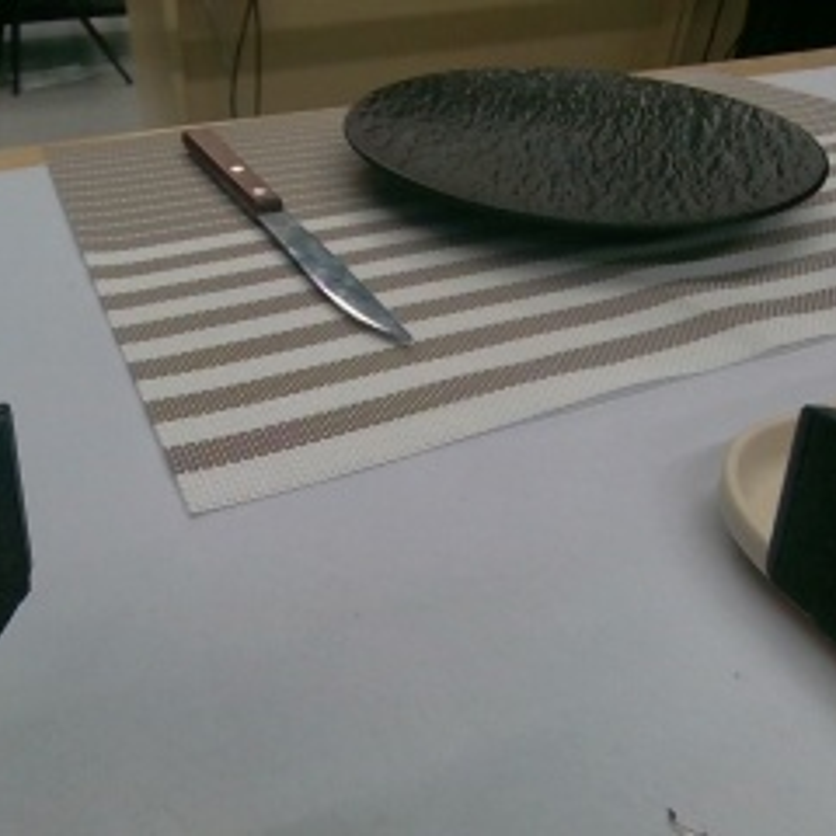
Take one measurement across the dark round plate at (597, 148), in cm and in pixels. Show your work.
Physical size ≈ 20.5 cm
Opposite edges: (352, 105), (818, 188)
Size in pixels = sqrt((818 - 352)^2 + (188 - 105)^2) = 473 px
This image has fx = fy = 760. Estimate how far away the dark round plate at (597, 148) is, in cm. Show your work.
Depth = focal length * physical size / size in pixels = 760 * 20.5 / 473 = 32.9 cm
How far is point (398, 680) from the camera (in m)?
0.152
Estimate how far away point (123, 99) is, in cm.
272.8
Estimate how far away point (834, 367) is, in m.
0.236
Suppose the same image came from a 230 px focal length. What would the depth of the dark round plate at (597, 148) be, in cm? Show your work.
Depth = focal length * physical size / size in pixels = 230 * 20.5 / 473 = 10.0 cm
